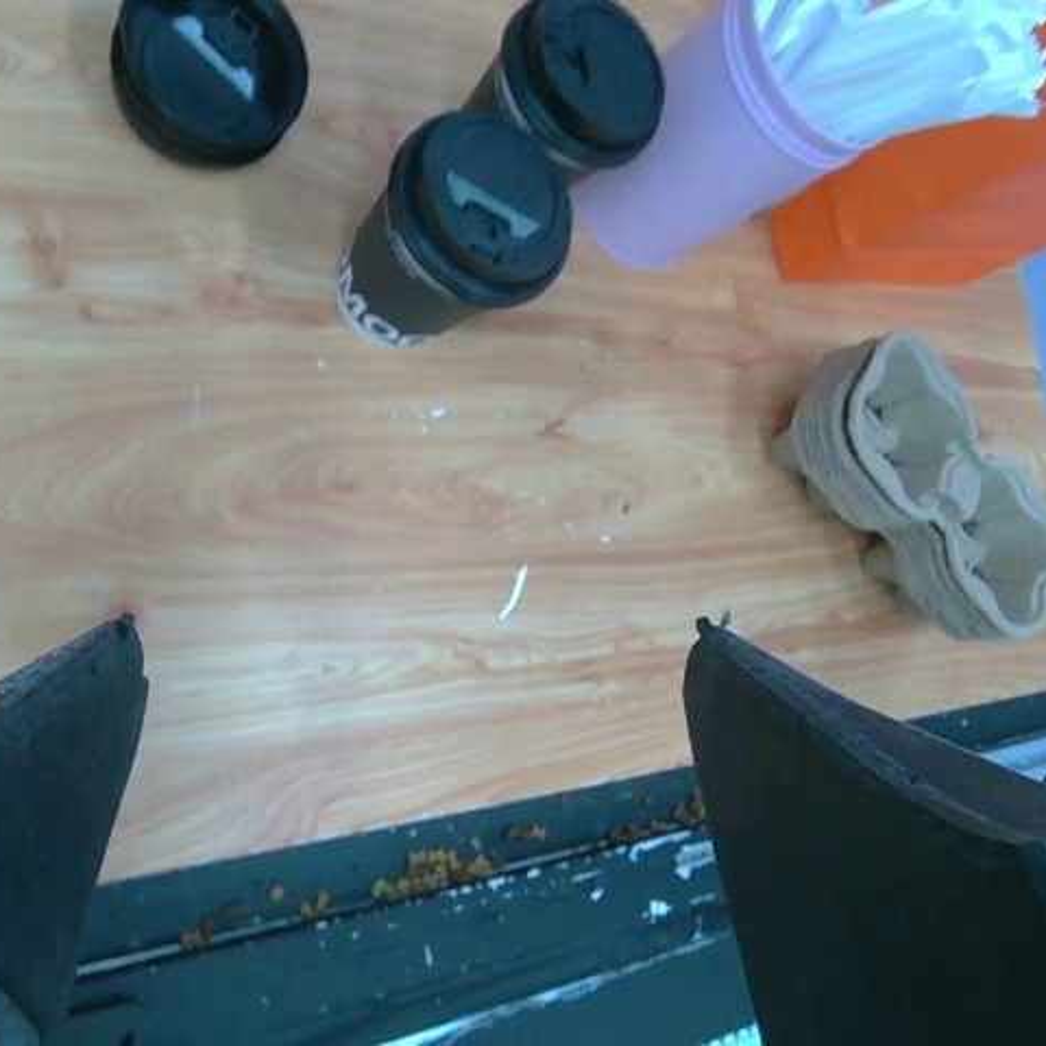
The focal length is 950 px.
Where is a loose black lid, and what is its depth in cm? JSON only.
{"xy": [208, 77], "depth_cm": 45.3}
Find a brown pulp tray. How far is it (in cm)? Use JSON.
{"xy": [931, 484], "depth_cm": 57.9}
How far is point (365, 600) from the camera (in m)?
0.481
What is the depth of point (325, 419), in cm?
48.7
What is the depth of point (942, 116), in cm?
44.5
